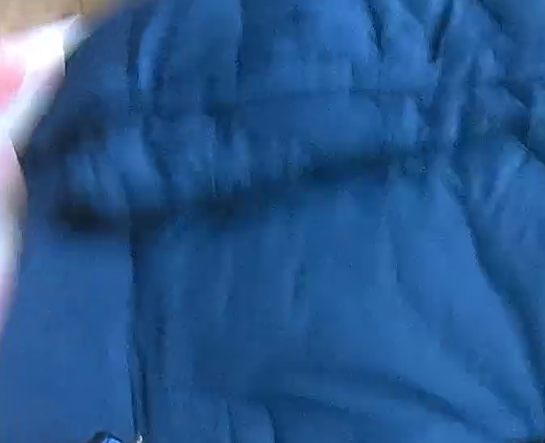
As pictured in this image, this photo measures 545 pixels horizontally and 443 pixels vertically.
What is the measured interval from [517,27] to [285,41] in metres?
0.087

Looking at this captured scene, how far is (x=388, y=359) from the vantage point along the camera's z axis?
10.1 cm

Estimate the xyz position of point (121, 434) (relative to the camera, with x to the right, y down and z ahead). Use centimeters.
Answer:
(-3.9, 5.1, 11.2)

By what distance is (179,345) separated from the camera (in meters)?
0.123

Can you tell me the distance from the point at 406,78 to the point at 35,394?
0.151m

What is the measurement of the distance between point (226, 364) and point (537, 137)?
0.120m

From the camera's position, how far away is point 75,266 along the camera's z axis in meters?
0.154

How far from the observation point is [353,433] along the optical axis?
3.72 inches

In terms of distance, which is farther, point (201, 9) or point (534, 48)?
point (201, 9)

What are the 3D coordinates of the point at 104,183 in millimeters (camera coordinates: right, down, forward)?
(-58, -15, 168)

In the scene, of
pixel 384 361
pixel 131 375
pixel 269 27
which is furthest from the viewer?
pixel 269 27

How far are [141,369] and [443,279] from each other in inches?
3.10

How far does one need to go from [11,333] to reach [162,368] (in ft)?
0.195

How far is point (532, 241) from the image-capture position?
0.114m

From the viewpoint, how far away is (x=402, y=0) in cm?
18.5

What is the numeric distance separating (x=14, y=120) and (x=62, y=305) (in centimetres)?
20.4

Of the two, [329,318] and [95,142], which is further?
[95,142]

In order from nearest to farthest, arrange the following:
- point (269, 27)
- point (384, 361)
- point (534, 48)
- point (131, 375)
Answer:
point (384, 361) → point (131, 375) → point (534, 48) → point (269, 27)

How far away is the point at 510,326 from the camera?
0.336 feet

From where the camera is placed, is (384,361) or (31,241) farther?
(31,241)

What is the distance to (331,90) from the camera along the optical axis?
161mm

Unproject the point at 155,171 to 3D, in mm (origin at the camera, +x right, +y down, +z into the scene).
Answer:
(-39, -17, 165)

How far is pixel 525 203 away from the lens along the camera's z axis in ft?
0.406
